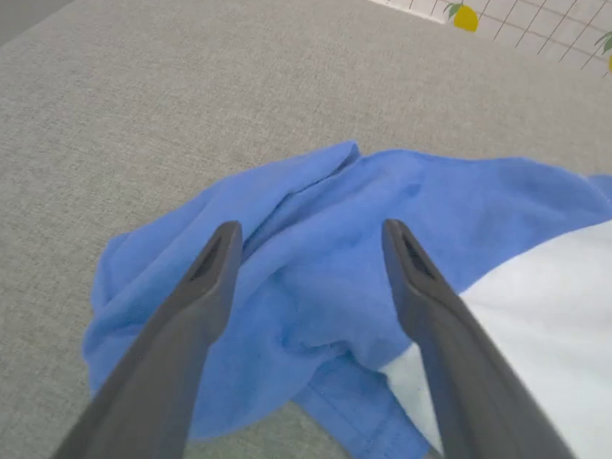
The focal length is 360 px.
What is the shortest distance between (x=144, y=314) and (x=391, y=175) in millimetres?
134

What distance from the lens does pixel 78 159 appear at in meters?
0.189

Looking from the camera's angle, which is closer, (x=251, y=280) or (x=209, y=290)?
(x=209, y=290)

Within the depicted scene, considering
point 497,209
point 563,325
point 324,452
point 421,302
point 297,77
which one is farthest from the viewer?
point 297,77

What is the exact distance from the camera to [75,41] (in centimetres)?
24.1

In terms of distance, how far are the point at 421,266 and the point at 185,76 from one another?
20.8cm

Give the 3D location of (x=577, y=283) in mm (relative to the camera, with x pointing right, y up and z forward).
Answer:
(135, -27, 179)

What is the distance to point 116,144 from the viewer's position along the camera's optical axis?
0.196 metres

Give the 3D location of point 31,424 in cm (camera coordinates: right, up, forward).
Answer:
(-10.5, -7.5, 13.5)

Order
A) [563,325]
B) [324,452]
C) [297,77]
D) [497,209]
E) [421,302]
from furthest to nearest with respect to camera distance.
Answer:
[297,77] > [497,209] > [563,325] > [324,452] > [421,302]

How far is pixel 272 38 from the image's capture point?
0.864 ft

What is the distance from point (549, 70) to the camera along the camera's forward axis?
30.6cm

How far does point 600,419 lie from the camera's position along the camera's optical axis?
0.488 feet

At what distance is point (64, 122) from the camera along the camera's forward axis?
20.0 cm

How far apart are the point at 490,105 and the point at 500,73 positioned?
0.054 metres

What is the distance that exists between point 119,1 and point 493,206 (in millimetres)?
320

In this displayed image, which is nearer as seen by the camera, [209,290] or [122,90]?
[209,290]

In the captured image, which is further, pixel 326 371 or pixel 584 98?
pixel 584 98

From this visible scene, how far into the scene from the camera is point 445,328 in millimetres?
73

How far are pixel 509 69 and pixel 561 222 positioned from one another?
172 millimetres

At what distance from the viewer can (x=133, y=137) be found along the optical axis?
19.9 cm

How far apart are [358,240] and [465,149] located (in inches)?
4.11

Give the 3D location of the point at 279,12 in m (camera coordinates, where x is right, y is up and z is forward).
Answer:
(-0.022, 0.181, 0.287)
